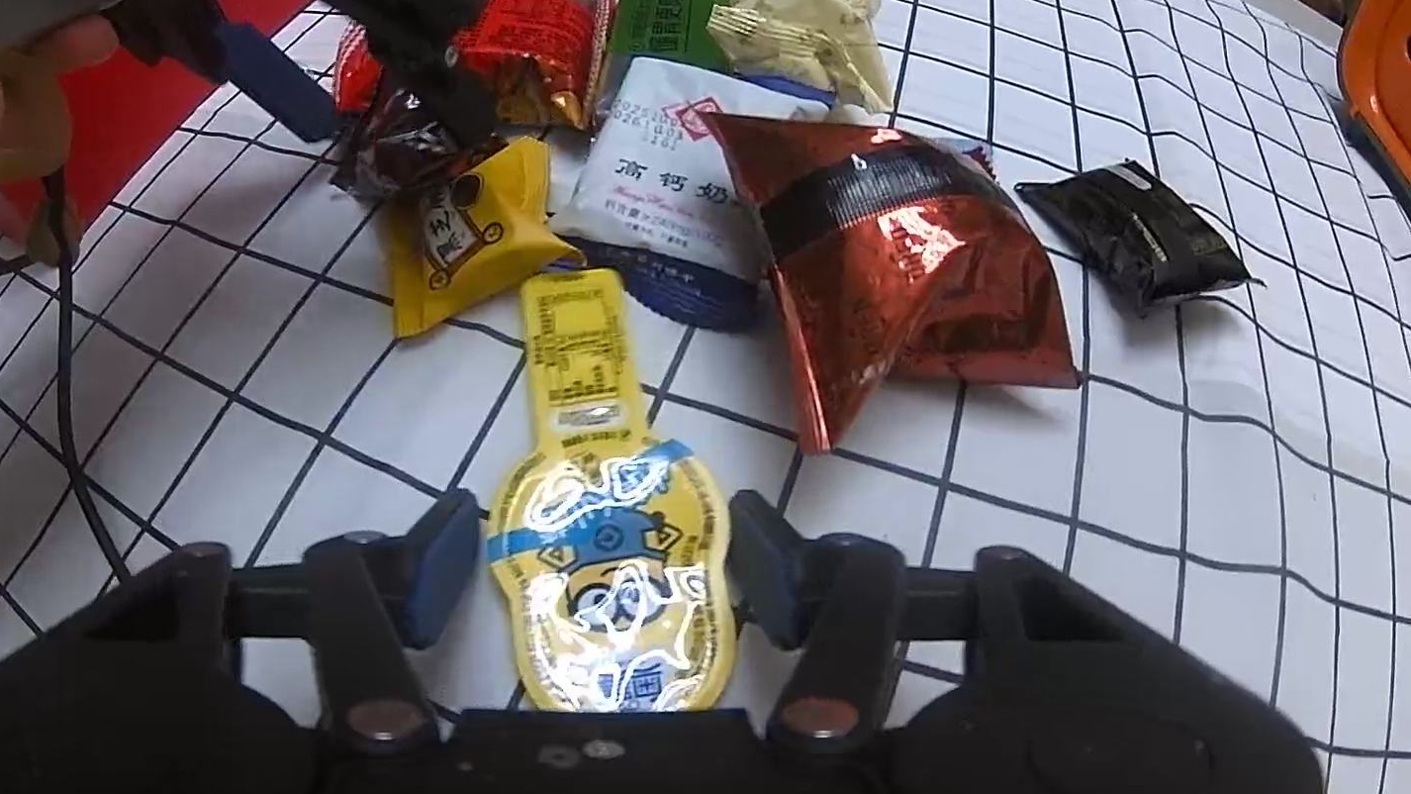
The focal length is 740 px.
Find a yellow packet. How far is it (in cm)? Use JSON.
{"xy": [474, 246], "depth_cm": 19.9}
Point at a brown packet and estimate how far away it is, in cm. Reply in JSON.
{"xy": [400, 156], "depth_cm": 20.7}
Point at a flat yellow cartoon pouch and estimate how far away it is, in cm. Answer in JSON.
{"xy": [612, 552], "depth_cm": 15.4}
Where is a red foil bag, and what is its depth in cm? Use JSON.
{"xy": [909, 255], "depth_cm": 14.9}
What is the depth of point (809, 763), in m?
0.051
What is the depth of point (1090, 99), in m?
0.261
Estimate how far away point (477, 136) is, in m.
0.199
